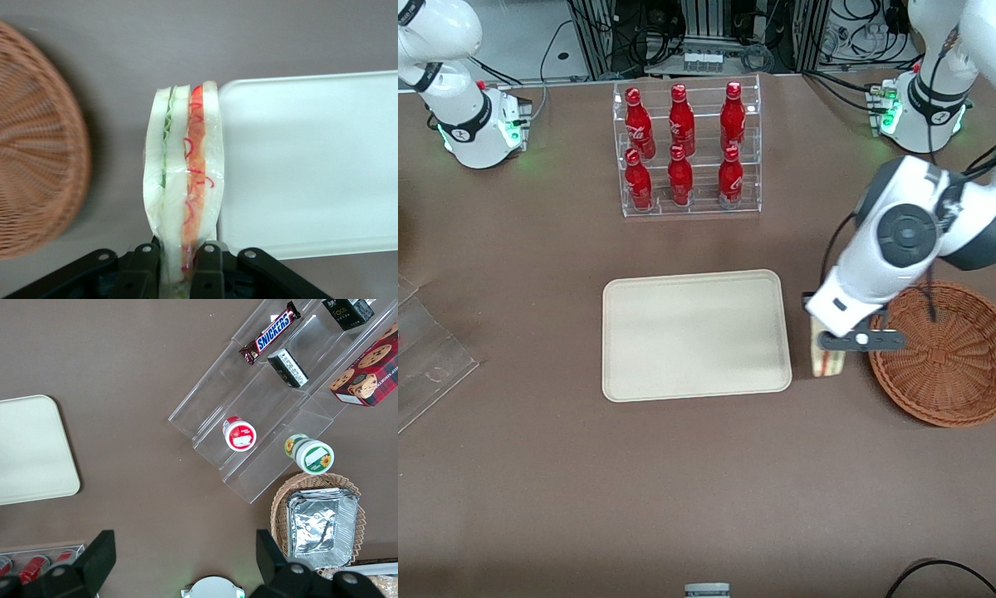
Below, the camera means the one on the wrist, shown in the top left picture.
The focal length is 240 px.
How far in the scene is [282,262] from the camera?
37.8 centimetres

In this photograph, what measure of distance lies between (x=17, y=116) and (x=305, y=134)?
0.366 metres

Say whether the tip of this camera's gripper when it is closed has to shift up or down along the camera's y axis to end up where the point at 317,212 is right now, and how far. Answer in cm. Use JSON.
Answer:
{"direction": "down", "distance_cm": 3.6}

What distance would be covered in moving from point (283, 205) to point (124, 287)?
1.009 ft

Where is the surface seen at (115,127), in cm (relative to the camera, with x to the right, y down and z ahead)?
(-11.1, -3.2, 31.3)

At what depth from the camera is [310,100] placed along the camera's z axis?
31.3cm

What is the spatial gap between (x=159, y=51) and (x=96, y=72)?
0.269 feet

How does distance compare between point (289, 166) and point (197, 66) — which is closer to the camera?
point (197, 66)

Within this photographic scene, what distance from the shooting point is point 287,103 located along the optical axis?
31.3cm

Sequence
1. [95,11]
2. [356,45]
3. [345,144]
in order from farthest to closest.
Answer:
[345,144]
[356,45]
[95,11]

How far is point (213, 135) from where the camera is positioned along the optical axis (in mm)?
146

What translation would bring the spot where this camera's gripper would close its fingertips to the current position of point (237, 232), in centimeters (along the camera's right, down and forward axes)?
(6.7, 6.7, 19.7)

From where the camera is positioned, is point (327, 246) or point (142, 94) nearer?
point (142, 94)

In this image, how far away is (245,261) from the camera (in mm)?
105

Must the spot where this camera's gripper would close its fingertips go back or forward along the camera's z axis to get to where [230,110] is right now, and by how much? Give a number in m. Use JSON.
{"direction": "forward", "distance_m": 0.148}

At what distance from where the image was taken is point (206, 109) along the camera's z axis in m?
0.156

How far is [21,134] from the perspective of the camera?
296mm

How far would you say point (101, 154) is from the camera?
0.321 meters

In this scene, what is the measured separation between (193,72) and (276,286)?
26.1 cm

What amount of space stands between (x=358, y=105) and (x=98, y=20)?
343mm

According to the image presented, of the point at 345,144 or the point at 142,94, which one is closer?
the point at 142,94

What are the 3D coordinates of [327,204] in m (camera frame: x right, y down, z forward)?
(0.188, 0.076, 0.354)

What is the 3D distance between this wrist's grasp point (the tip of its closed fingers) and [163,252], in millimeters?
42

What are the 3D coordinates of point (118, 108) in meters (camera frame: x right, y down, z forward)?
(-0.106, -0.056, 0.307)

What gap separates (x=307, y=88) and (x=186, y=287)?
28.2cm

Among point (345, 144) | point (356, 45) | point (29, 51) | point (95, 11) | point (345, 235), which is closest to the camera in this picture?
point (29, 51)

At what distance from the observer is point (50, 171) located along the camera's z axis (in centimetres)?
31.1
